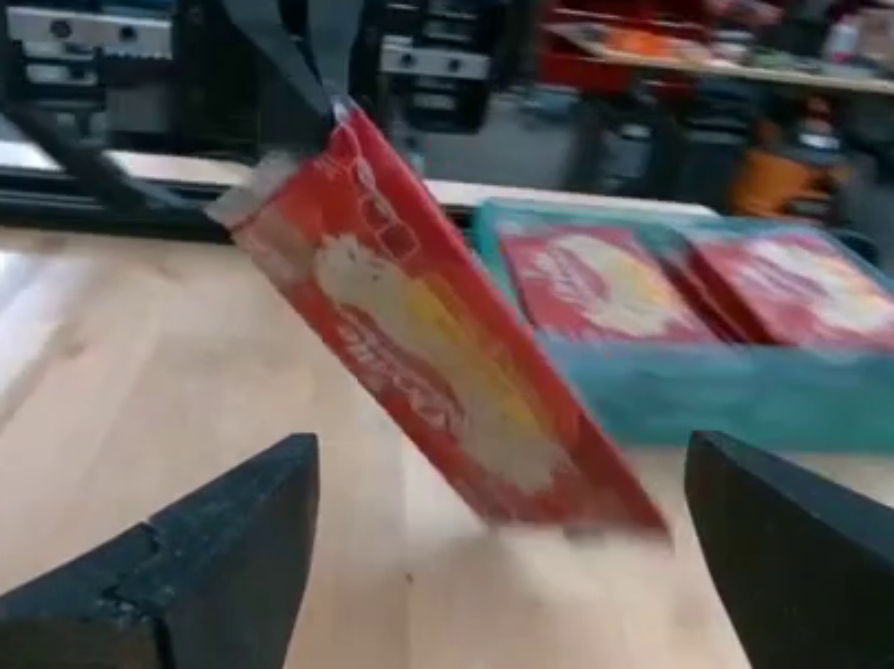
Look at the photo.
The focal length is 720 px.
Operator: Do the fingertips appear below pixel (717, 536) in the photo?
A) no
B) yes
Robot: A)
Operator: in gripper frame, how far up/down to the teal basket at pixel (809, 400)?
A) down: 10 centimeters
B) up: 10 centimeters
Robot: A)
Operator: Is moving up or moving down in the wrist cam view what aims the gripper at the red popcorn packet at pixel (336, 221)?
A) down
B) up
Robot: B)
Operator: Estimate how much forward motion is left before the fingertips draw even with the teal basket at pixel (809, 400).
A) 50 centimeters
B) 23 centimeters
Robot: B)
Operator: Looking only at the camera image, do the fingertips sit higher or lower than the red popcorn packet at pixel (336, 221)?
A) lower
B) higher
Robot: A)
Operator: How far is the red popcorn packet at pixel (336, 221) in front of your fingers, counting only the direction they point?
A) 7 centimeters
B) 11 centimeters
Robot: B)
